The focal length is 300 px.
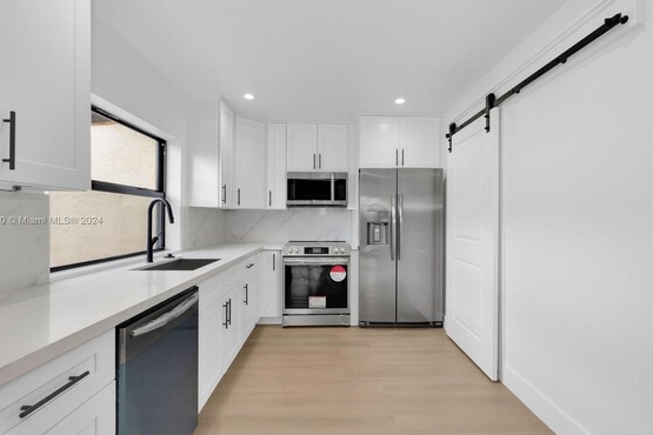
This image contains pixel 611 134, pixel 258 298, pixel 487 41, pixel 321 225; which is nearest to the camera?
pixel 611 134

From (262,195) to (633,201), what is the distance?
3230 millimetres

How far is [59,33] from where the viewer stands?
1123mm

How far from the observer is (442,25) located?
1813mm

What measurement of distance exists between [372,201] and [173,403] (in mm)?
2518

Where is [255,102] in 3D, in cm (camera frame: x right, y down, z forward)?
(-72, -117, 309)

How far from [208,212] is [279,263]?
39.4 inches

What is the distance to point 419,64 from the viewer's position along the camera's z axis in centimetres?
227

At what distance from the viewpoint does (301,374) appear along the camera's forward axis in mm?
2340

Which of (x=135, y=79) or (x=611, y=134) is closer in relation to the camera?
(x=611, y=134)

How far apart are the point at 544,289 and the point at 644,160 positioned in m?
0.88

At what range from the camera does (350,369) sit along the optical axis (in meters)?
2.42

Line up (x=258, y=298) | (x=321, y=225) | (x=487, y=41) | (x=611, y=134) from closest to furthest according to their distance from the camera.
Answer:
(x=611, y=134) → (x=487, y=41) → (x=258, y=298) → (x=321, y=225)

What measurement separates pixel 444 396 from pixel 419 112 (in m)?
2.74

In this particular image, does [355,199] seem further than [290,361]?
Yes

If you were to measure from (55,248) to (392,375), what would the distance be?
233 centimetres

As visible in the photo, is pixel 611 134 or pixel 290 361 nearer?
pixel 611 134

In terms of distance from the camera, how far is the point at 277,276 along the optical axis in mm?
3394

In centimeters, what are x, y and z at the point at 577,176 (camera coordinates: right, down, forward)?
(132, -21, 158)

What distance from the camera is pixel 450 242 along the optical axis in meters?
3.08

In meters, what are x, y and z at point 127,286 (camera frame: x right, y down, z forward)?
(-0.93, 0.32, 1.41)

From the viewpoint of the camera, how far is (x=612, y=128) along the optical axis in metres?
1.39

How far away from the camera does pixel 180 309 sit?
1.42 m
